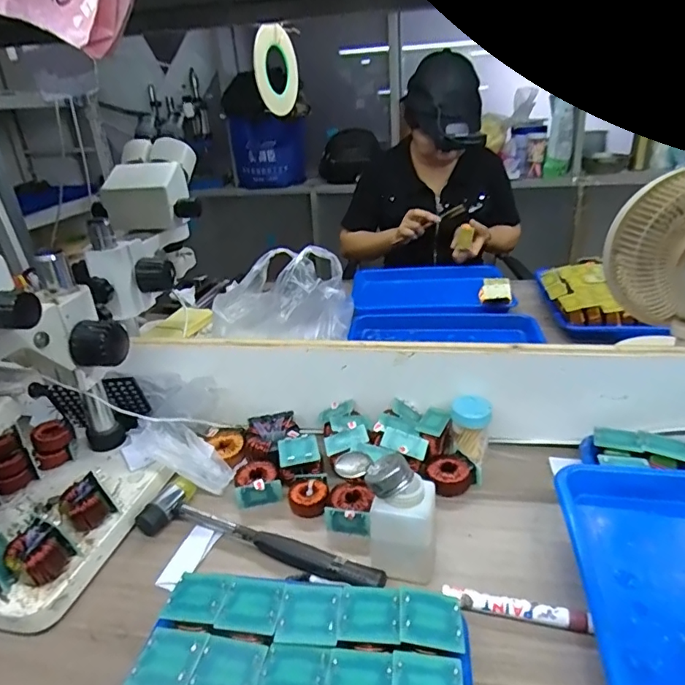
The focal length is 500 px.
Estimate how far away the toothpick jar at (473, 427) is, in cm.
58.8
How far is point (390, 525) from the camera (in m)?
0.43
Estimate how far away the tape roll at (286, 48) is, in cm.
89.4
